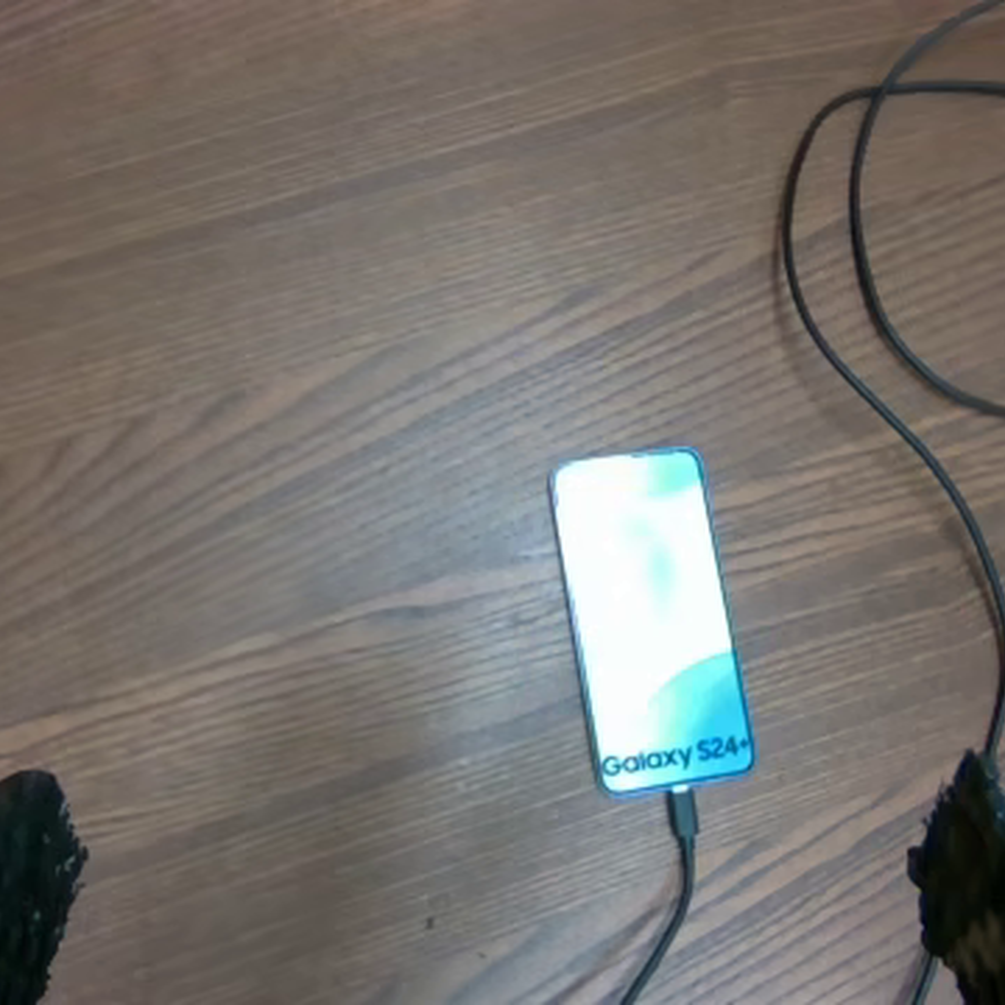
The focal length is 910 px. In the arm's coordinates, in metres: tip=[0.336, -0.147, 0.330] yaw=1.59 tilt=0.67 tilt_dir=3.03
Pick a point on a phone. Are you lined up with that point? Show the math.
Phone: pixel (665, 702)
Going straight down, the gripper lands at: (440, 725)
Offset right in the image ~ 0.105 m
Offset up in the image ~ 0.012 m
Image right, in the arm's axes = (cos(yaw), sin(yaw)) = (cos(1.59), sin(1.59)) = (-0.019, 1.000)
Image up, in the arm's axes = (-sin(yaw), cos(yaw)) = (-1.000, -0.019)
Move = offset right * image right + offset up * image up = 0.105 * (-0.019, 1.000) + 0.012 * (-1.000, -0.019) = (-0.014, 0.105) m
Goal = tip + move = (0.336, -0.147) + (-0.014, 0.105) = (0.322, -0.042) m
Distance to move = sqrt((-0.014)**2 + 0.105**2) = 0.106 m
Lined up (within 0.02 m)? 0.106 >= 0.02, so no
